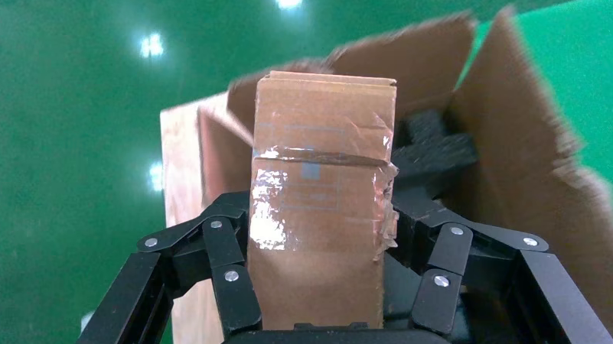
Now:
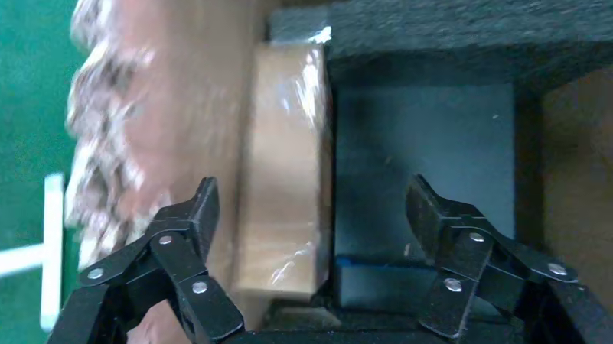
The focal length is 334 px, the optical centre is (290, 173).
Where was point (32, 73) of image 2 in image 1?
[106, 239]
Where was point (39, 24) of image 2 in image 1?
[109, 206]
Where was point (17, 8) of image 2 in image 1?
[94, 198]
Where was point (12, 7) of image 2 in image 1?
[91, 199]
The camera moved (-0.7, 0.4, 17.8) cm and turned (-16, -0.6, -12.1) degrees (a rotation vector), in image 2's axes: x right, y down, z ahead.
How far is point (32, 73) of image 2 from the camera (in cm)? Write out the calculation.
Match in image 1: (106, 239)
Lens distortion: small
With the camera's turn undone = (106, 239) rotated by (16, 0.6, 12.1) degrees = (111, 106)
Shift in x = 111 - 32 = 79 px
Pixels from centre = 111 - 290 = -179 px
Depth = (focal length * move right - pixels from centre * move ahead) / shift = (334 * (-0.7) - (-179) * 17.8) / 79 = (-233.8 - (-3186.2)) / 79 = 2952.4 / 79 = 37.4 cm
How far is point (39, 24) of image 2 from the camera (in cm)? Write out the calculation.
Match in image 1: (109, 206)
Lens distortion: small
With the camera's turn undone = (109, 206) rotated by (16, 0.6, 12.1) degrees = (116, 73)
Shift in x = 116 - 39 = 77 px
Pixels from centre = 116 - 290 = -174 px
Depth = (focal length * move right - pixels from centre * move ahead) / shift = (334 * (-0.7) - (-174) * 17.8) / 77 = (-233.8 - (-3097.2)) / 77 = 2863.4 / 77 = 37.2 cm
